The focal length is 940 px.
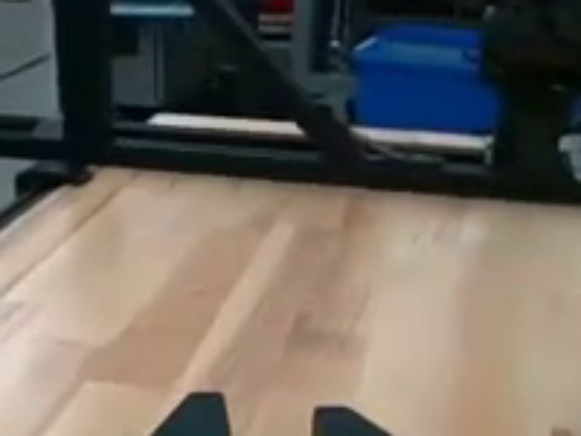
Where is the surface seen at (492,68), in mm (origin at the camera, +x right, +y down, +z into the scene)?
(146, -110, 728)

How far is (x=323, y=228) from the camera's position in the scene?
67.3cm

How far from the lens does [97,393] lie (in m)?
0.448

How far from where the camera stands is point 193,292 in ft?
1.852

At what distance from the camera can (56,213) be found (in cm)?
68.0

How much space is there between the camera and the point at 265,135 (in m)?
0.820

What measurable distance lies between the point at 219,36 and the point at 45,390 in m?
0.381

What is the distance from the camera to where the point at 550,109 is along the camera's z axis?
72.5 cm

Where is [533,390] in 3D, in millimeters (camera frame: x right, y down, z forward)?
(117, 86, 474)

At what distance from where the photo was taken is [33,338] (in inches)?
19.64

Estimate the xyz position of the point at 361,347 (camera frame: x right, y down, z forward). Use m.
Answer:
(0.036, 0.070, 0.507)

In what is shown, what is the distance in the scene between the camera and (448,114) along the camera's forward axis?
2.133m

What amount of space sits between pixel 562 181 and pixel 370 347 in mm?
294

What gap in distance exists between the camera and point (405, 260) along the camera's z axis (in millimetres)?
622
